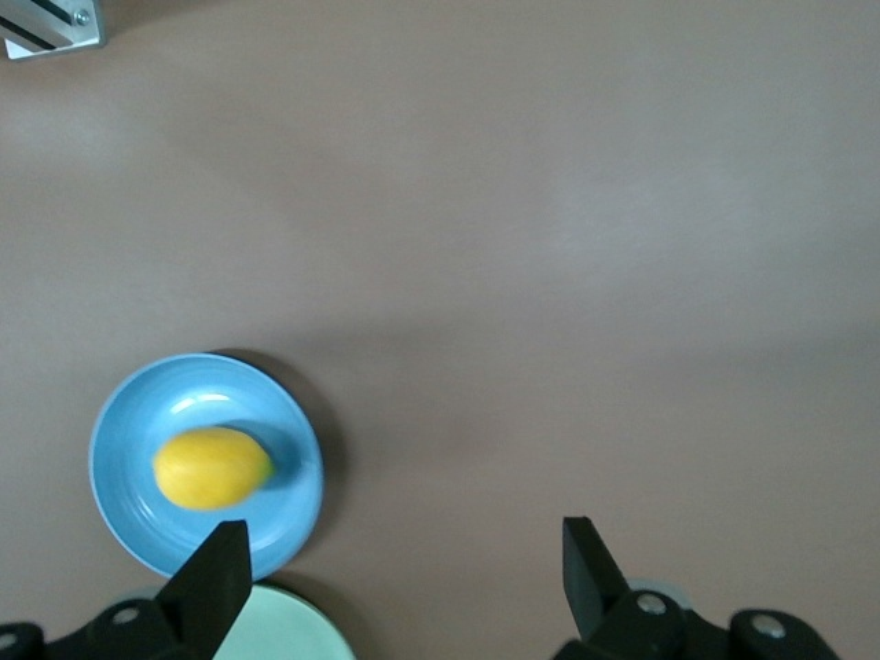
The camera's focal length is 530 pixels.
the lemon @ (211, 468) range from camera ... 40.0 centimeters
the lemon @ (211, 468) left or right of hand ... Left
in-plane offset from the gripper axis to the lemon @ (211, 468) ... Left: 16.2 centimeters, then down: 7.0 centimeters
